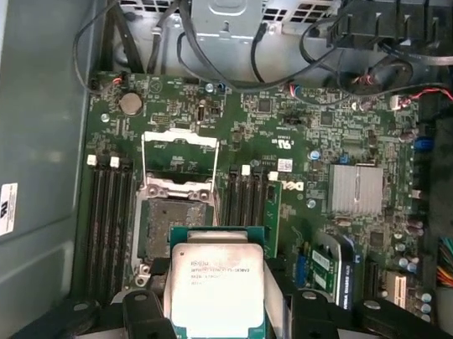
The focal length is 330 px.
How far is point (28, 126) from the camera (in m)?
0.212
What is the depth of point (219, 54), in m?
0.324
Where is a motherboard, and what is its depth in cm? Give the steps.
Position in the image: (184, 151)
Edges: (81, 186), (412, 202)
Size in pixels = sqrt((412 - 81)^2 + (202 - 186)^2) = 331 px
True size ≈ 30.2 cm
Distance = focal length * true size / size in pixels = 330 * 30.2 / 331 = 30.1 cm
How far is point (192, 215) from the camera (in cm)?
29.9
